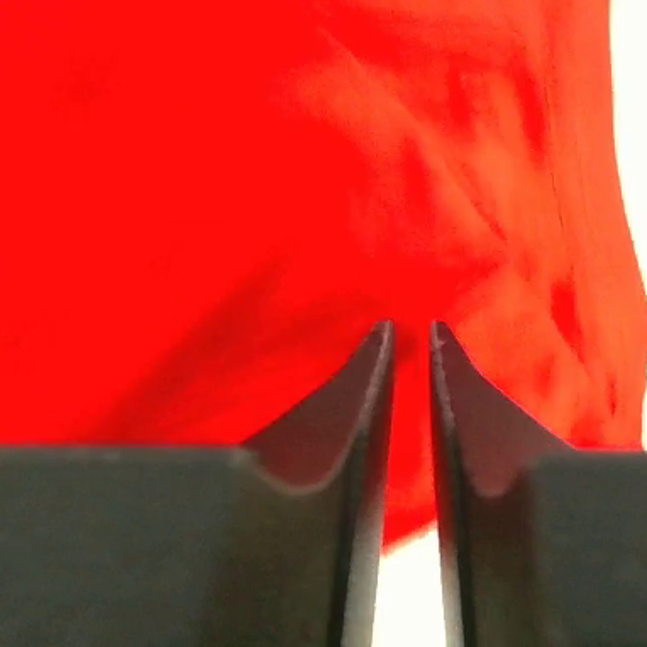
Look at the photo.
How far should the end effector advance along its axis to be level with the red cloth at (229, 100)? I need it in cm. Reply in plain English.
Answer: The fingertips would come level with the red cloth at (229, 100) after a forward move of 3.1cm.
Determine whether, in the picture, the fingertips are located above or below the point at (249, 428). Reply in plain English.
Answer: In the picture, the fingertips are above the point at (249, 428).
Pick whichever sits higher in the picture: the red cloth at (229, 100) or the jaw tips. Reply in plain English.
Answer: The red cloth at (229, 100) is higher in the picture.
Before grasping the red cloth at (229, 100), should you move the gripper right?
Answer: nope
